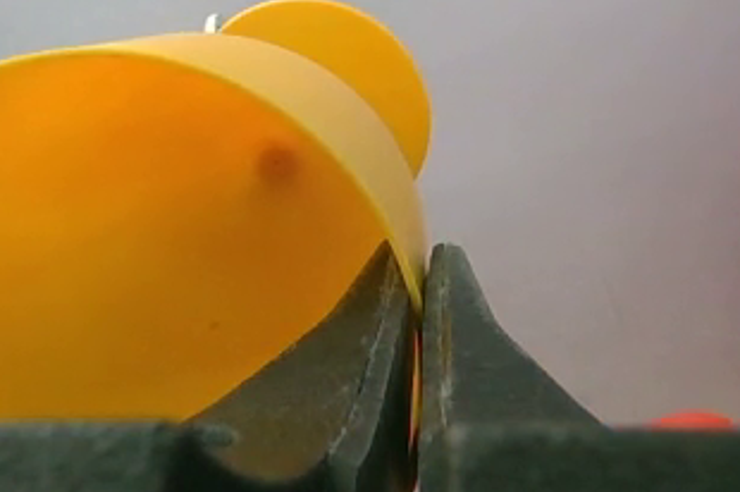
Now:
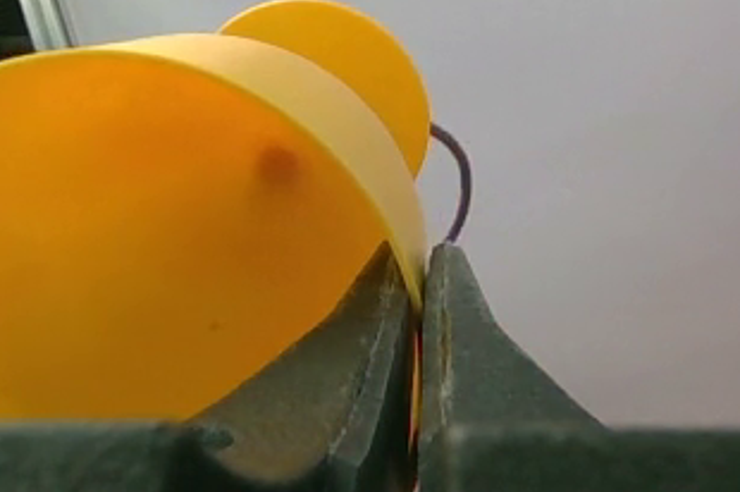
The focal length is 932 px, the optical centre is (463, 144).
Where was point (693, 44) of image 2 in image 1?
out of view
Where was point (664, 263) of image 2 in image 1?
[508, 200]
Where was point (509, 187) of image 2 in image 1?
hidden
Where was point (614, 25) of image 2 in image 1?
out of view
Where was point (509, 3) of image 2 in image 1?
out of view
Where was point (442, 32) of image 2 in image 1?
out of view
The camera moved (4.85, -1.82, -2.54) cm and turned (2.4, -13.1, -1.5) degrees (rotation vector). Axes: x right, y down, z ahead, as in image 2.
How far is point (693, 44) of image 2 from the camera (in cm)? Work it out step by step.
Match in image 1: out of view, so can't triangulate
Estimated depth ≈ 82.1 cm
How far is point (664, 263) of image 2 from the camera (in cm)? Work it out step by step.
Match in image 1: (508, 200)
Lens distortion: small
With the camera's turn undone = (508, 200) rotated by (-2.4, 13.1, 1.5) degrees = (726, 246)
Parallax in x = 726 − 664 = 62 px
Pixels from centre = 726 − 463 = 263 px
Depth = (focal length × move right − pixels from centre × move ahead) ÷ parallax = (932 × 4.85 − 263 × (-2.54)) ÷ 62 = (4520.2 − (-668.02)) ÷ 62 = 5188.22 ÷ 62 = 83.7 cm
